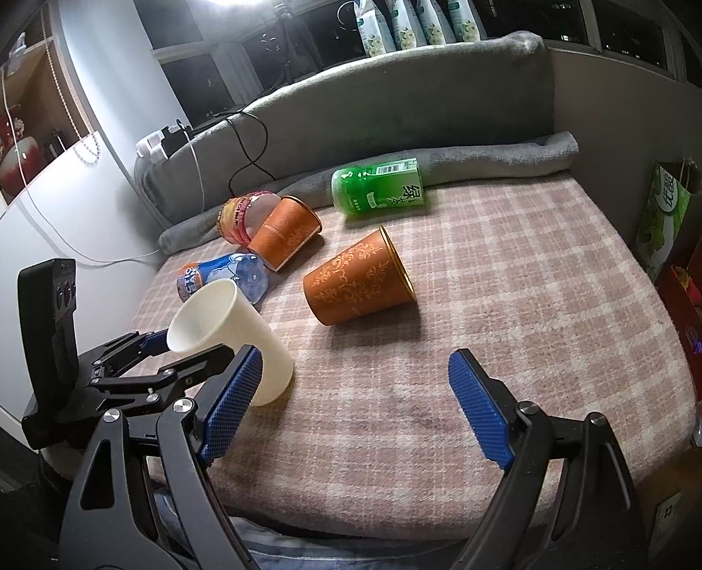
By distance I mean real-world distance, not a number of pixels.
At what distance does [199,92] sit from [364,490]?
122.7 cm

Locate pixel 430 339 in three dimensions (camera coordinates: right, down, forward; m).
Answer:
(0.064, 0.044, 0.213)

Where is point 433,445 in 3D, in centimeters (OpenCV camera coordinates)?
(5.6, 11.0, 15.7)

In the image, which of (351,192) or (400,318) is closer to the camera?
(400,318)

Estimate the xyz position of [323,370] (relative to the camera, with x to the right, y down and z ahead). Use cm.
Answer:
(-2.4, 7.3, 22.8)

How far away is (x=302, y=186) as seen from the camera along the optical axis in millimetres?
406

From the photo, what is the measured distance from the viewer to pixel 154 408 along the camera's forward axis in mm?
98

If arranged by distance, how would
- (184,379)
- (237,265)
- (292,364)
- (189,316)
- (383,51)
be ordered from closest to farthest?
1. (184,379)
2. (189,316)
3. (292,364)
4. (237,265)
5. (383,51)

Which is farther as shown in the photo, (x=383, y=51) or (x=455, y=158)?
(x=383, y=51)

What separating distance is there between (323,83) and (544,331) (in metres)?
0.400

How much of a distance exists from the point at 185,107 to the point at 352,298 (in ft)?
3.153

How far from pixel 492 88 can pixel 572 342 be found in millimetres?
338

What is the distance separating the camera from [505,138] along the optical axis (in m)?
0.321

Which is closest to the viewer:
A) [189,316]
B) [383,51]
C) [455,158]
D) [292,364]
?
[189,316]

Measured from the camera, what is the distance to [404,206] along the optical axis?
34.4cm

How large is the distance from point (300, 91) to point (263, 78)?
0.905m

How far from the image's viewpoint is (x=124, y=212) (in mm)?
467

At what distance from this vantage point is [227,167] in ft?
1.418

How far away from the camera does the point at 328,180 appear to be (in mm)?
393

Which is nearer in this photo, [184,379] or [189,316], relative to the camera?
[184,379]

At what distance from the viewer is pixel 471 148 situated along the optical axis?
0.310 meters

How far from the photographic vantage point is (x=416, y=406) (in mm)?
180

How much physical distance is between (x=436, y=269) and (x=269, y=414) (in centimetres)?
20.7
